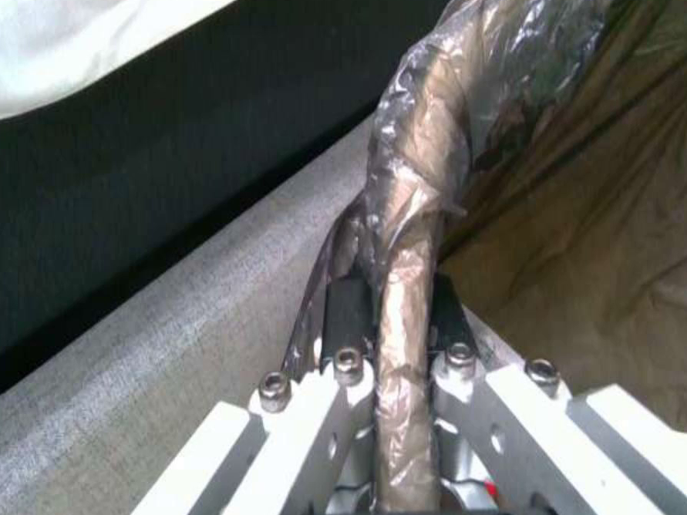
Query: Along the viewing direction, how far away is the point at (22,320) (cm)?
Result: 21.4 cm
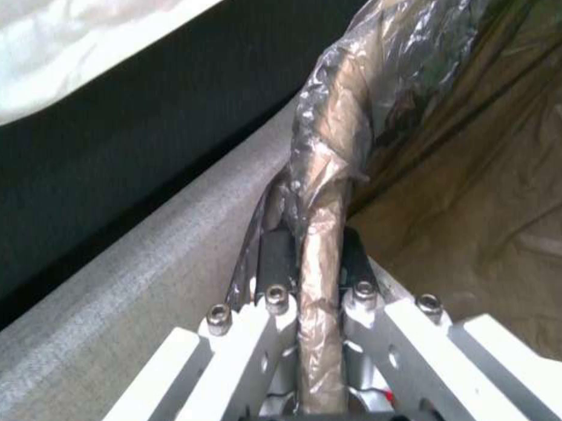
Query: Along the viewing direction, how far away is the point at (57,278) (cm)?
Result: 24.2 cm
